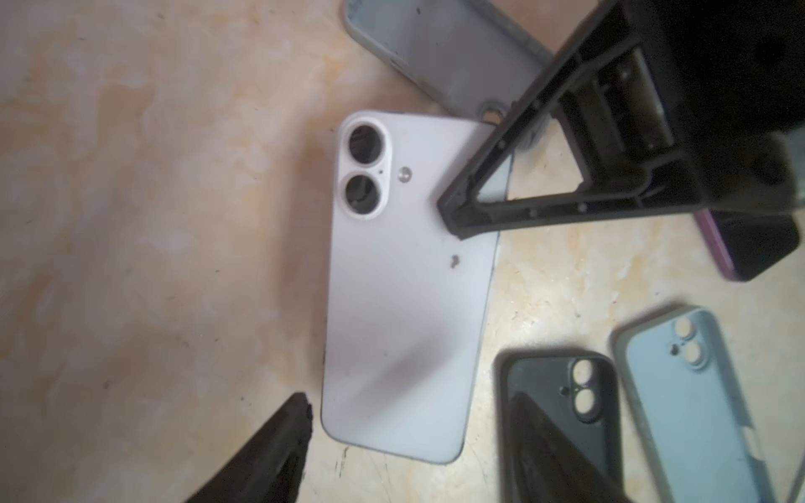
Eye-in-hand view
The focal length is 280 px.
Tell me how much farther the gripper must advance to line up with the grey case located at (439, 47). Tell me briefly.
Estimated 16.9 centimeters.
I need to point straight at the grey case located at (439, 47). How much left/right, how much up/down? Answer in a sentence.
It needs 2.4 centimeters to the right and 11.6 centimeters up.
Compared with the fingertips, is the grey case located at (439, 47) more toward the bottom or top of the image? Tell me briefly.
The grey case located at (439, 47) is nearer the top of the image than the fingertips.
